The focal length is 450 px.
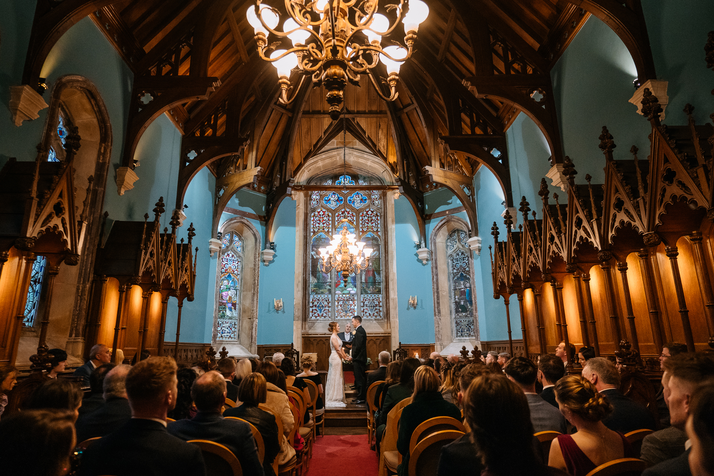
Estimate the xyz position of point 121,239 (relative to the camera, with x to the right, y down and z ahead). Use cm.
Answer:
(-370, 3, 713)

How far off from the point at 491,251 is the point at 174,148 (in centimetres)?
690

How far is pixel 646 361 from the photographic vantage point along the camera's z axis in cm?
523

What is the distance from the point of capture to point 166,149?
9.23 meters

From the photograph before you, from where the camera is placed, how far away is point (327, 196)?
15625 millimetres

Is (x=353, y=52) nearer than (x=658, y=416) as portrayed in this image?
No

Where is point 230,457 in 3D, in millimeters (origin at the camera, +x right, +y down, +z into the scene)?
(-592, 1022, 2117)

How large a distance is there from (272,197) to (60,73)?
848 centimetres

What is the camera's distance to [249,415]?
2986 millimetres

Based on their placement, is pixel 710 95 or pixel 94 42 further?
pixel 94 42

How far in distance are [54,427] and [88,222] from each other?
660 centimetres

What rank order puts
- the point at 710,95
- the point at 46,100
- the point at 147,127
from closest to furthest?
the point at 710,95
the point at 46,100
the point at 147,127

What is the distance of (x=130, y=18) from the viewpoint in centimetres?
752

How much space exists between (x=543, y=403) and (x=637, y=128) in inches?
190

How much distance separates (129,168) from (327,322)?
819cm

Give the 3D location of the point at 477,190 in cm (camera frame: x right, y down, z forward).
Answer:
(329, -131, 1240)

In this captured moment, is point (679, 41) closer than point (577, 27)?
Yes

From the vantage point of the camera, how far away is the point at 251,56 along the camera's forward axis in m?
10.1

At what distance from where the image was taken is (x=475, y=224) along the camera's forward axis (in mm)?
12422

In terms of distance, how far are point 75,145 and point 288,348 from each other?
31.1ft

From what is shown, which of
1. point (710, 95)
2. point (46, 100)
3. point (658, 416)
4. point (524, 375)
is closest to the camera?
point (524, 375)

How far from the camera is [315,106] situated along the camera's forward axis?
13852 mm

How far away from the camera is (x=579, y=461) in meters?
1.86
